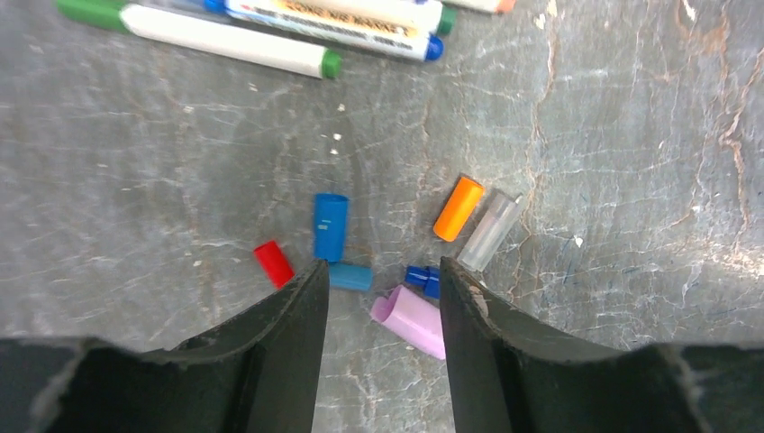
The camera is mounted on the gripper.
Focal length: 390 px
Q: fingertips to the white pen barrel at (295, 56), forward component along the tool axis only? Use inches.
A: 3.1 in
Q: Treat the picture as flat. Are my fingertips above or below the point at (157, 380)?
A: Above
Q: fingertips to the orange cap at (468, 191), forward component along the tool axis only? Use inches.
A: 1.8 in
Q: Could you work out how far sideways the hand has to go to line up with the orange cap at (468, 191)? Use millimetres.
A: Right: 40 mm
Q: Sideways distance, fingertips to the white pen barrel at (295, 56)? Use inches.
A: Left: 1.5 in
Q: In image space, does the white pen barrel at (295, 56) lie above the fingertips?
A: Yes
